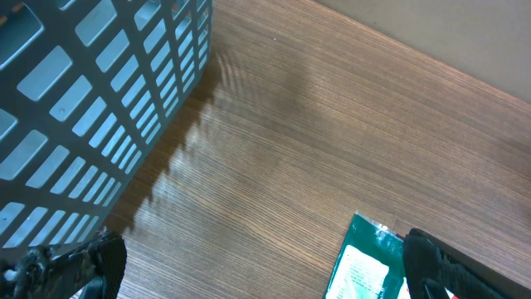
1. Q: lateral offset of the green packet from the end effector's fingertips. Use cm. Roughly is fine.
right: 11
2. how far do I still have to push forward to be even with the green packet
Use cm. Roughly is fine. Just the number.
14
